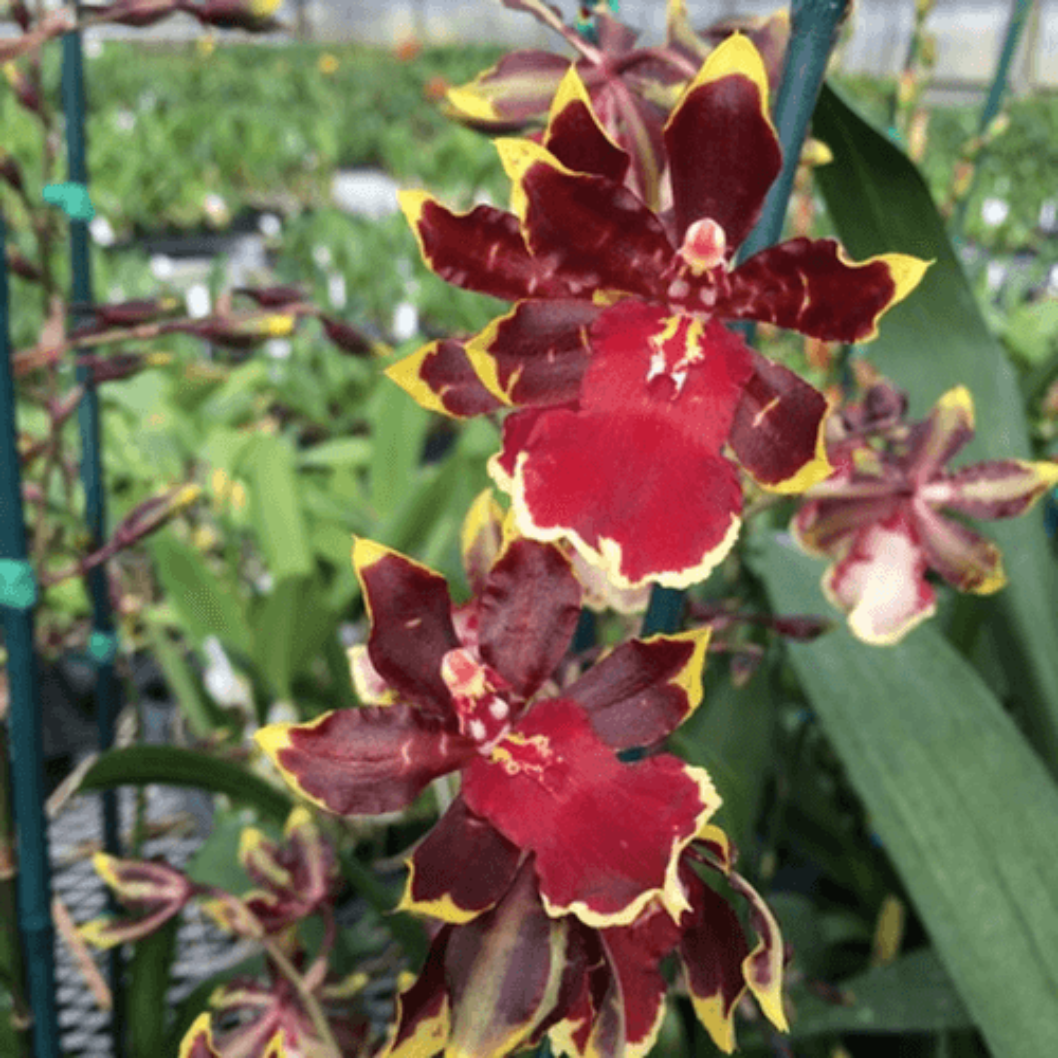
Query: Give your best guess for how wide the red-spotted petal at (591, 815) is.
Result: Approximately 2.1 centimeters.
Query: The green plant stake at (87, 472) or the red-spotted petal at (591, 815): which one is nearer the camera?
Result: The red-spotted petal.
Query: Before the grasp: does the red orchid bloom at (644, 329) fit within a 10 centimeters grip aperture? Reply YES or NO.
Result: YES.
